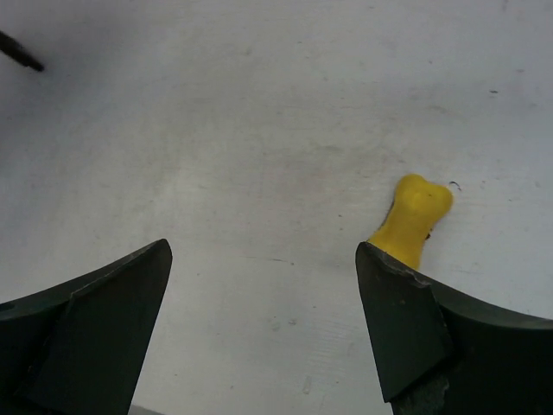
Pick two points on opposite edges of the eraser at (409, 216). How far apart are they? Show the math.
Physical span: about 3.3 cm
Endpoints: (390, 207), (432, 229)
Span in the image = sqrt((432 - 390)^2 + (229 - 207)^2) = 47 px
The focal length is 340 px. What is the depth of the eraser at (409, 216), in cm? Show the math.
Depth = focal length * physical span / span in the image = 340 * 3.3 / 47 = 23.9 cm
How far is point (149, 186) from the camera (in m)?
0.333
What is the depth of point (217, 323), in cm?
30.1
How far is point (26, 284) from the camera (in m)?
0.374
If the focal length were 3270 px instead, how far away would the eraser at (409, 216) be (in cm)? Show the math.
Depth = focal length * physical span / span in the image = 3270 * 3.3 / 47 = 229.6 cm
